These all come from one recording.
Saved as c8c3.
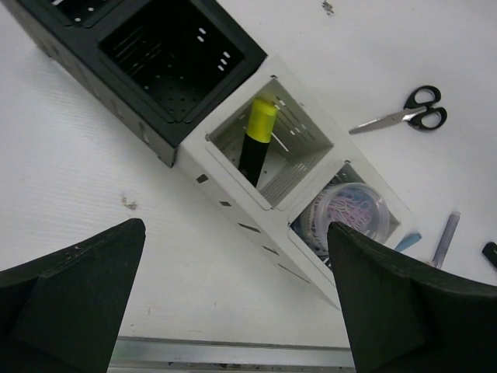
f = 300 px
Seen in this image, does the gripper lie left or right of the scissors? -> left
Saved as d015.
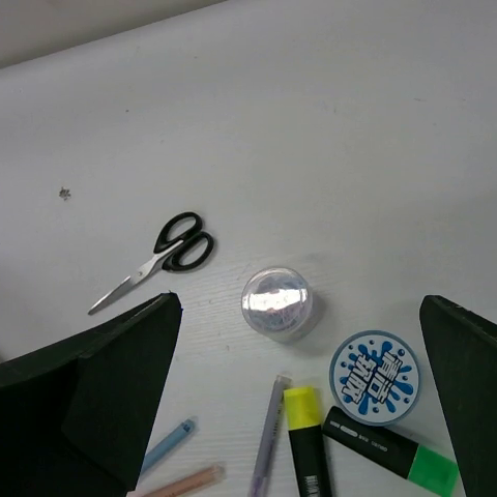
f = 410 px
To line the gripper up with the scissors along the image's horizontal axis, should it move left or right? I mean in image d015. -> left
